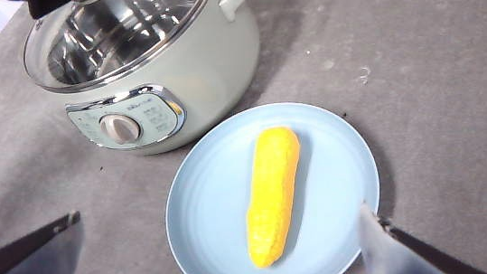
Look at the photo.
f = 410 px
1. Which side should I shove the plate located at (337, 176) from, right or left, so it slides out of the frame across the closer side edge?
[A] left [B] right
A
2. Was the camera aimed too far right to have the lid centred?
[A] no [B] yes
B
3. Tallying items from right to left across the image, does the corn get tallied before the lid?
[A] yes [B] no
A
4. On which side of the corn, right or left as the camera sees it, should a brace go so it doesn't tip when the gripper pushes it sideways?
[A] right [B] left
A
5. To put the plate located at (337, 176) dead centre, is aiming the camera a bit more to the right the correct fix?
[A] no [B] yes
B
